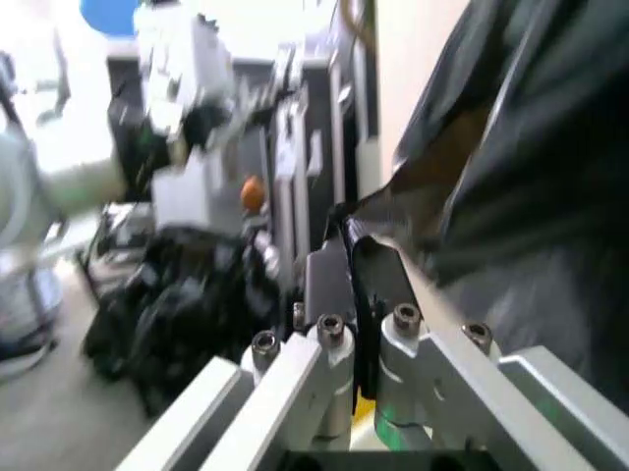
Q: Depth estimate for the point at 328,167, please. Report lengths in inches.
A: Depth: 48.0 inches.
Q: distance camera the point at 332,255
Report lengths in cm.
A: That's 12.2 centimetres.
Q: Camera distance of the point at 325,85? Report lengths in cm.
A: That's 112.5 centimetres.
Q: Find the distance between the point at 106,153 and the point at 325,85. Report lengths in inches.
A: About 36.5 inches apart.
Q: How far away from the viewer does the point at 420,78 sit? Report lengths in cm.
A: 63.6 centimetres, roughly.
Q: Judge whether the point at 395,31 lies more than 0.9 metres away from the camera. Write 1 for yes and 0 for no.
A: 0
